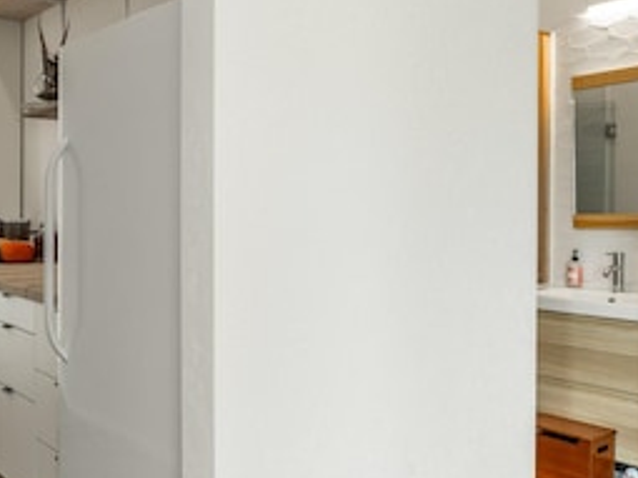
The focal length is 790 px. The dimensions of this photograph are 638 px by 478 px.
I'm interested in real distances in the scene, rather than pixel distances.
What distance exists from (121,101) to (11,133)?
337cm

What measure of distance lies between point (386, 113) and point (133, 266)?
739 millimetres

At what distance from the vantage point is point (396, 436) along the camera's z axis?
1.80 m

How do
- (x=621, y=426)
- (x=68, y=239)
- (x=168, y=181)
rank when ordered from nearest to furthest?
(x=168, y=181) → (x=68, y=239) → (x=621, y=426)

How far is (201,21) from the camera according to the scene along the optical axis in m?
1.52

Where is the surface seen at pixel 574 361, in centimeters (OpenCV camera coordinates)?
(113, 54, 342)

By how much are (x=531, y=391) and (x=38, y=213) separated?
12.3 ft

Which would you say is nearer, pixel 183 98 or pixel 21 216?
pixel 183 98

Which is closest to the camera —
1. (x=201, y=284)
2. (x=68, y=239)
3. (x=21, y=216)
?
(x=201, y=284)

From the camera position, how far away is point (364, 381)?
68.3 inches

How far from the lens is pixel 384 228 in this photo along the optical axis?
176 cm

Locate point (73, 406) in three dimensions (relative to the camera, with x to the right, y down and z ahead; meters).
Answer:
(-0.71, 0.49, 2.31)

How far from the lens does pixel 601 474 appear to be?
121 inches

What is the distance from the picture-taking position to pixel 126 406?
6.64 feet

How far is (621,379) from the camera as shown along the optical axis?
3.24m

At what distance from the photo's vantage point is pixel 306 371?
1.63m

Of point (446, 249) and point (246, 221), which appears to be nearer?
point (246, 221)

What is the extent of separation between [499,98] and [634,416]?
1.82 m

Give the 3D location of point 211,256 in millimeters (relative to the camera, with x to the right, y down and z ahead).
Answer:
(-202, 33, 1498)

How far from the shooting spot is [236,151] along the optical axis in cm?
152

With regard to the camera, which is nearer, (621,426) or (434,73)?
(434,73)

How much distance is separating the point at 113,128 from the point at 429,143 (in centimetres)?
82

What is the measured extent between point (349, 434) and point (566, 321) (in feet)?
6.50
